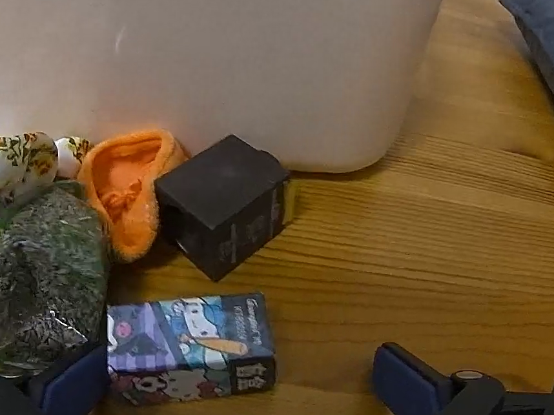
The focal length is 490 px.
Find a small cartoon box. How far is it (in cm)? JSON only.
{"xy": [187, 348], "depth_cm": 13.9}
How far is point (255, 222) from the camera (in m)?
0.177
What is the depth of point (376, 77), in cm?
16.5
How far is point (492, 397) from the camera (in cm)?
8.1
